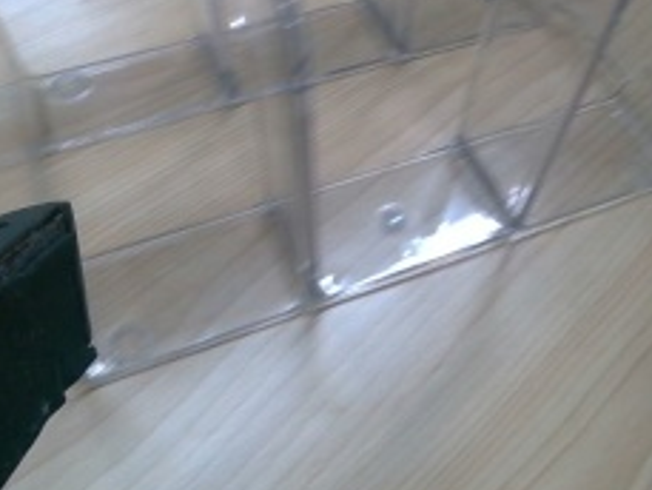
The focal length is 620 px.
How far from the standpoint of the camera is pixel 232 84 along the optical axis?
267 mm

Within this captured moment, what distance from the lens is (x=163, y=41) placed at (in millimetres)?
281

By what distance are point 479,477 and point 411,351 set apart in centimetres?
4.4

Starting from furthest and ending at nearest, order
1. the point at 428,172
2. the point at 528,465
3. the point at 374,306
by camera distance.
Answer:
1. the point at 428,172
2. the point at 374,306
3. the point at 528,465

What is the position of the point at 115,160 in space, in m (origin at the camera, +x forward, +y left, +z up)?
(0.245, 0.083, 0.033)

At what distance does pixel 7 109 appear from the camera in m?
0.26

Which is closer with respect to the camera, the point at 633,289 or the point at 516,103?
the point at 633,289

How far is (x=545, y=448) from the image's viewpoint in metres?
0.19

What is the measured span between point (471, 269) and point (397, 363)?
46 mm

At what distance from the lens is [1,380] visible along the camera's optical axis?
0.07 m

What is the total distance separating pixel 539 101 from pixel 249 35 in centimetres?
13.4

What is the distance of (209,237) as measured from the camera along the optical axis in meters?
0.23

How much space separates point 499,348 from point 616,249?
0.06m

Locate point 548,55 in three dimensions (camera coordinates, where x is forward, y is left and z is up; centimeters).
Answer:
(27.9, -10.2, 8.7)

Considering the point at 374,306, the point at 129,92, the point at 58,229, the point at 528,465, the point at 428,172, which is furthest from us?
the point at 129,92

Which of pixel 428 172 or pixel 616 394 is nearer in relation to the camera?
pixel 616 394

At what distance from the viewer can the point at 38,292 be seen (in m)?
0.08

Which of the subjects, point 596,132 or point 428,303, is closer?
point 428,303

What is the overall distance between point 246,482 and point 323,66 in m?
0.17

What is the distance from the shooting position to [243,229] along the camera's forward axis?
9.05 inches

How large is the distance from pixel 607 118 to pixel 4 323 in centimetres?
25.3

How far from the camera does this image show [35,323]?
0.08m

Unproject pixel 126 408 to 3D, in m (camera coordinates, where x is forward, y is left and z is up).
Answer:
(0.195, 0.062, -0.051)
